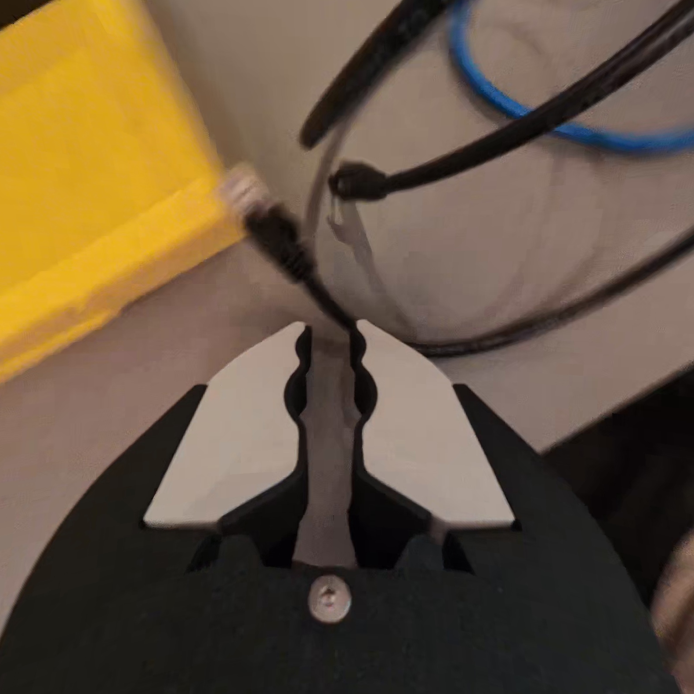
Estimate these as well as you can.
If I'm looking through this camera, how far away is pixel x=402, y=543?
Roughly 0.071m
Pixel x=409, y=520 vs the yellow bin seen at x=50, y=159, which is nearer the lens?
Pixel x=409, y=520
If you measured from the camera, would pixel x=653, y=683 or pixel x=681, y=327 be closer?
Pixel x=653, y=683
